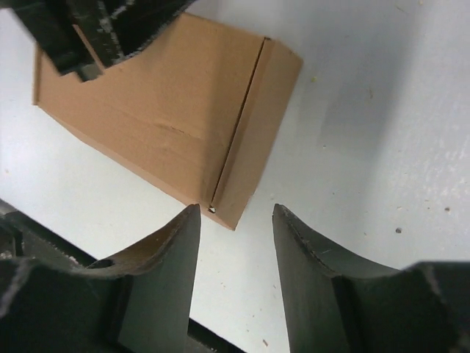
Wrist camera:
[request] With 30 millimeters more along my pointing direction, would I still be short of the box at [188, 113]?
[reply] Yep.
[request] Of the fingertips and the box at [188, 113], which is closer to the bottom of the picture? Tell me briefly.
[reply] The fingertips are nearer the bottom of the picture than the box at [188, 113].
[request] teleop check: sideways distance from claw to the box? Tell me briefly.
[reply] 26 millimeters to the left, roughly.
